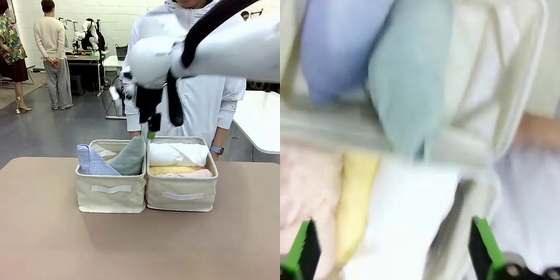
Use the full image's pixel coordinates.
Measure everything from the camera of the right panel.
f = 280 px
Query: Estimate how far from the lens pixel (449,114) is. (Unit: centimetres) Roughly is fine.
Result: About 40cm
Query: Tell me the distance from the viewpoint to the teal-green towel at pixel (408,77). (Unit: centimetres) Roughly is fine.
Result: About 26cm
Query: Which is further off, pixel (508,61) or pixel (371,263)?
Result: Pixel (508,61)
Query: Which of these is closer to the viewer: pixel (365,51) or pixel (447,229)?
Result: Pixel (365,51)
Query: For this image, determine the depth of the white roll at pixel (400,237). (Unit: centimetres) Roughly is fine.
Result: About 29cm
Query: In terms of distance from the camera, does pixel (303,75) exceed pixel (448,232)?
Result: No
